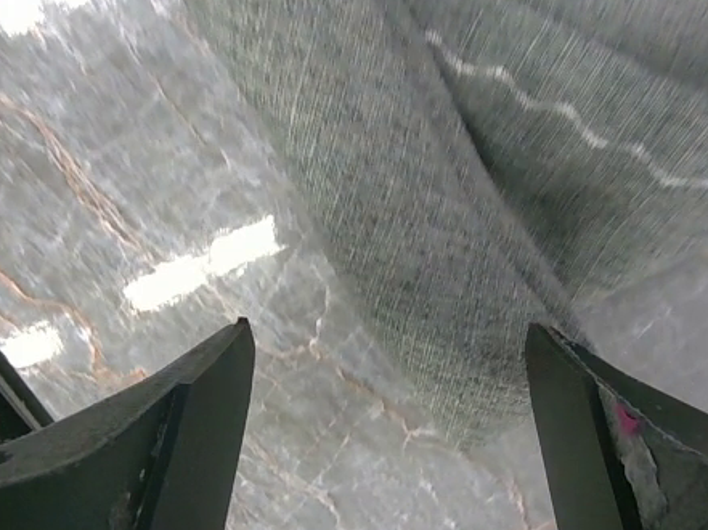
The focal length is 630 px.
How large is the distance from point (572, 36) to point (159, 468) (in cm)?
15.5

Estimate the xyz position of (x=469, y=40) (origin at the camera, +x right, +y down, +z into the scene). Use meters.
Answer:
(0.034, -0.066, 0.181)

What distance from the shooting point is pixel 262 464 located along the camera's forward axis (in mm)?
243

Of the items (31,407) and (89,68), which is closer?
(89,68)

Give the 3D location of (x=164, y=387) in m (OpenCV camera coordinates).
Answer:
(-0.031, 0.020, 0.106)

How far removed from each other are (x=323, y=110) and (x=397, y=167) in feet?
0.08

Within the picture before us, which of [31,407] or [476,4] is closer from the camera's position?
[476,4]

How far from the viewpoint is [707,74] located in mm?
183

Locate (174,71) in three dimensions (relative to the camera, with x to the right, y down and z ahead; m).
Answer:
(-0.054, -0.058, 0.191)

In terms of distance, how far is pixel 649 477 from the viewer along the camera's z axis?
7.7cm

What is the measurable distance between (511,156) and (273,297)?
9.2 centimetres

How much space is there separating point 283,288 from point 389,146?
0.07m

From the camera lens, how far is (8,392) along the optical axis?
0.23 metres

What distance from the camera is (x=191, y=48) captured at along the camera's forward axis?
7.41 inches

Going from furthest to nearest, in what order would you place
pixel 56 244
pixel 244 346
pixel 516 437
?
pixel 516 437 → pixel 56 244 → pixel 244 346

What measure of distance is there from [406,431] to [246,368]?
0.349 ft

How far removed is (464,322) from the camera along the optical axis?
0.18 m

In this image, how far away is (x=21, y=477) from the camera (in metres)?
0.07

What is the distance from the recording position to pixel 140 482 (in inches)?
3.44

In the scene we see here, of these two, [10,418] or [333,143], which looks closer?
[333,143]

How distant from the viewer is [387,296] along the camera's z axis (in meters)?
0.18

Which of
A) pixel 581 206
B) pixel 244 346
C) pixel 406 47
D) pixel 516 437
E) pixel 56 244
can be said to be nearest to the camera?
pixel 244 346

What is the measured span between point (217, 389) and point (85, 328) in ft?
0.40
